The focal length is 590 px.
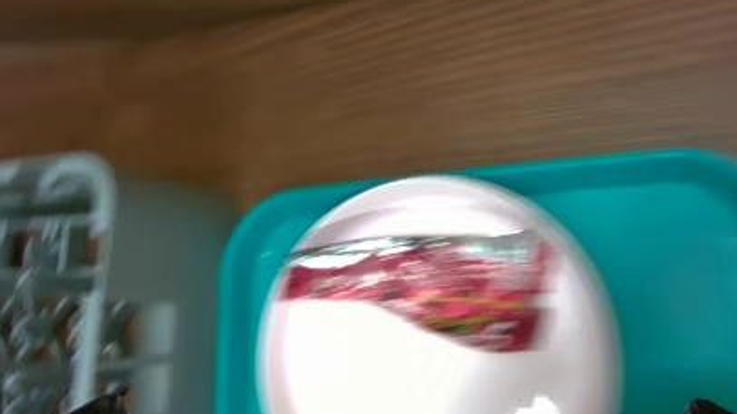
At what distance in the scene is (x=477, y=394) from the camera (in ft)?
0.985

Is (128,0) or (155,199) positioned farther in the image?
(128,0)

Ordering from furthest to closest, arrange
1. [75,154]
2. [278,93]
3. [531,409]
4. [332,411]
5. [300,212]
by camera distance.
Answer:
[75,154]
[278,93]
[300,212]
[332,411]
[531,409]

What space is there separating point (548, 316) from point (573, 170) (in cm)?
7.5

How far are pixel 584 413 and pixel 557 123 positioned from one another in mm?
149

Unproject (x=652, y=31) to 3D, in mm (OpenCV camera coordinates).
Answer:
(150, -92, 304)

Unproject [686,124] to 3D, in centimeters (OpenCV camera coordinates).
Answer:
(16.0, -4.1, 28.8)

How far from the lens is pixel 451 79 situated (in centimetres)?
34.6

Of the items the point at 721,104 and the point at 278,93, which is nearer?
the point at 721,104

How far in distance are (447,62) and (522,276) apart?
0.453 ft

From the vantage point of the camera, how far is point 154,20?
0.424m

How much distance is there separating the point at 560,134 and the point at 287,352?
194 millimetres

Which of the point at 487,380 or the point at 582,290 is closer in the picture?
the point at 582,290

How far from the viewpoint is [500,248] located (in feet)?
0.964

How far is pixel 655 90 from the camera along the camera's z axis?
0.976 feet

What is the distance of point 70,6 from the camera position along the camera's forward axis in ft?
1.329

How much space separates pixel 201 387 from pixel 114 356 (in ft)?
0.212

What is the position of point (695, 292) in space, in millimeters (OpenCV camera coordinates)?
(155, 41, 270)

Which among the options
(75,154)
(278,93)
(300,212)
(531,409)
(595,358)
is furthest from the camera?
(75,154)

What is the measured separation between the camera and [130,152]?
441mm

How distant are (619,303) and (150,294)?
24.1 centimetres

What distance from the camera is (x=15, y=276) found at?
44.0 cm

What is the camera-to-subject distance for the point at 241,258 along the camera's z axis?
0.368 m
